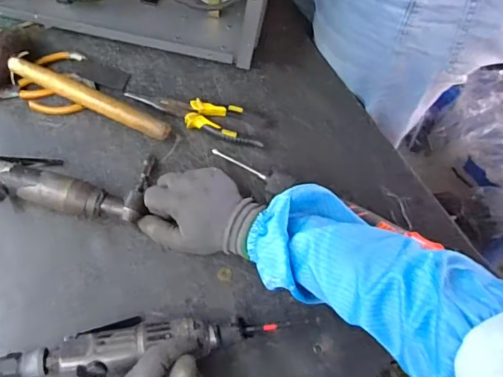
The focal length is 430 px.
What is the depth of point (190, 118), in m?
0.59
